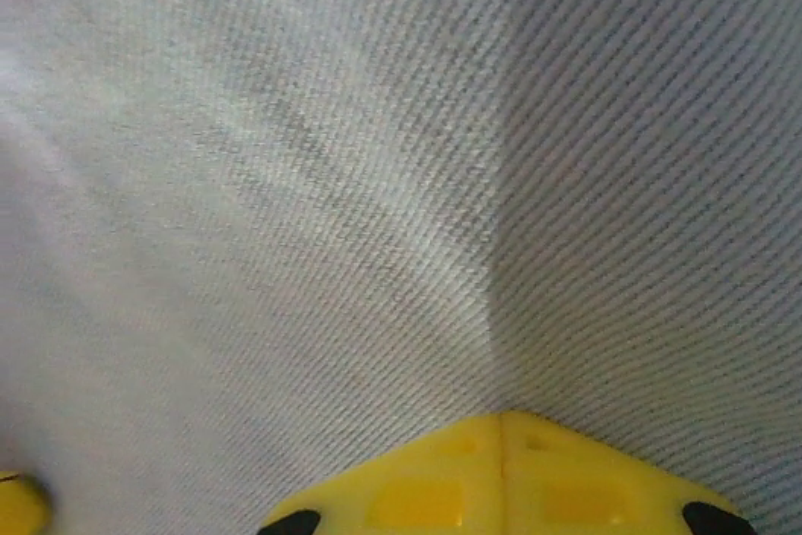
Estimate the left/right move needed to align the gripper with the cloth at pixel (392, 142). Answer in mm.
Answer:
left 17 mm
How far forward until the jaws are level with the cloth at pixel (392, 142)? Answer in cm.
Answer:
1.7 cm
